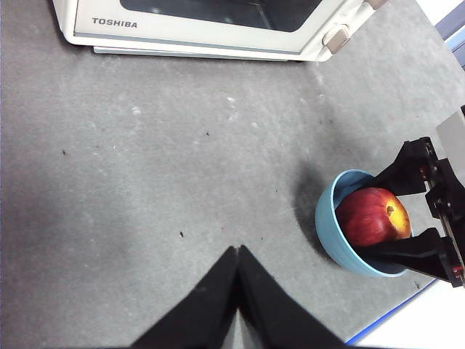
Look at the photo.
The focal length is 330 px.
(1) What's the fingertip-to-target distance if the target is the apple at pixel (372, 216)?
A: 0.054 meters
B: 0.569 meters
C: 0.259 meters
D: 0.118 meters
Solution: C
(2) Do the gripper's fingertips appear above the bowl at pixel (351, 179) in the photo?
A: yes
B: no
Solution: B
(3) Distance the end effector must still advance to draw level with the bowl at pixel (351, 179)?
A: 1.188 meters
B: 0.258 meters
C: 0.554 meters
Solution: B
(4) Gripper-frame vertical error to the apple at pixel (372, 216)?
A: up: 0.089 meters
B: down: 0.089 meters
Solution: B
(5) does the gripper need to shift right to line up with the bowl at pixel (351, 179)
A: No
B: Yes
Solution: B
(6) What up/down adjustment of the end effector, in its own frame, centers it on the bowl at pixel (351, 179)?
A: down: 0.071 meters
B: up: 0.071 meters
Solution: A
